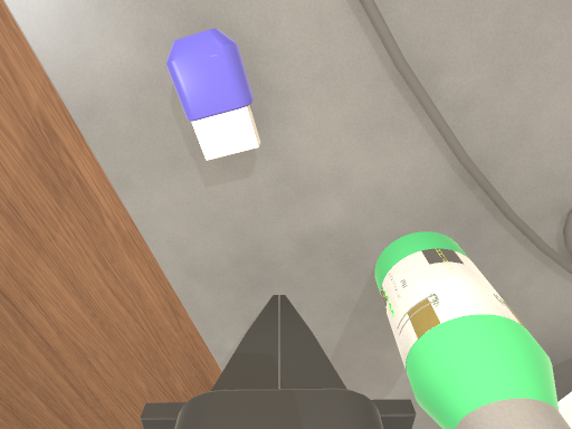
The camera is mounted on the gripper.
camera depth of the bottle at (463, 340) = 10.2 cm.
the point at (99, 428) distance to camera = 131.9 cm.
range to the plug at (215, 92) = 11.6 cm.
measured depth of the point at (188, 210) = 15.6 cm.
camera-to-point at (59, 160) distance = 80.9 cm.
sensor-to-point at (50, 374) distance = 117.9 cm.
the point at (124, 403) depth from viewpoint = 124.2 cm.
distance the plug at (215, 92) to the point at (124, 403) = 147.7 cm.
